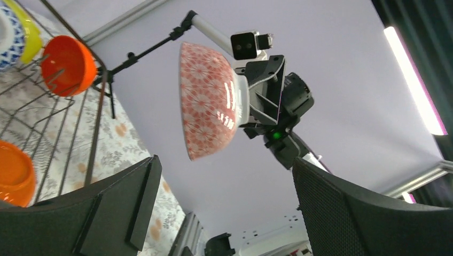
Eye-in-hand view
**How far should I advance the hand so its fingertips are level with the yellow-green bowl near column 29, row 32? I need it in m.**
0.249 meters

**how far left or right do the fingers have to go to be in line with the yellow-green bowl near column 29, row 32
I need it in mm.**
294 millimeters to the left

